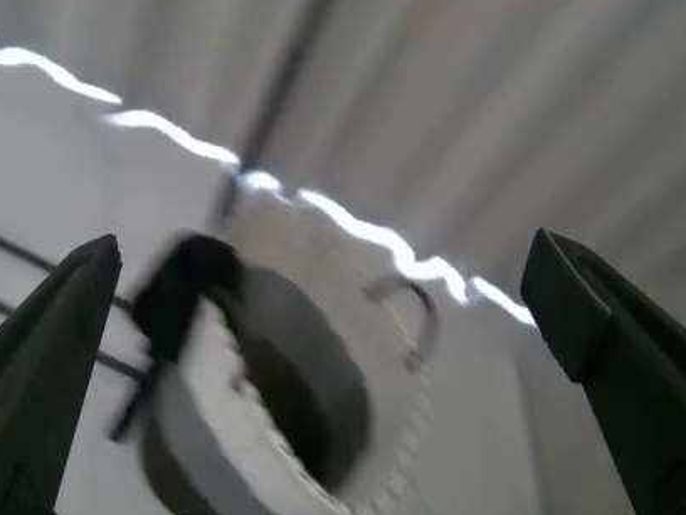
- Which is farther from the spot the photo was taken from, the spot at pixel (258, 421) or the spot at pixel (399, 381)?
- the spot at pixel (399, 381)
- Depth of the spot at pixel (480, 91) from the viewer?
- 1390 millimetres
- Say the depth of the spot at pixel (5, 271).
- 1062 millimetres
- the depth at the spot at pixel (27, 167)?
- 1265 millimetres
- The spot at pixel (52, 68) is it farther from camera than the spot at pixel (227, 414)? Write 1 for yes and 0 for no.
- 1
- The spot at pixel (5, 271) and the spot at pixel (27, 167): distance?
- 333 millimetres
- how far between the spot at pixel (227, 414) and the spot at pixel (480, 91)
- 1042 millimetres
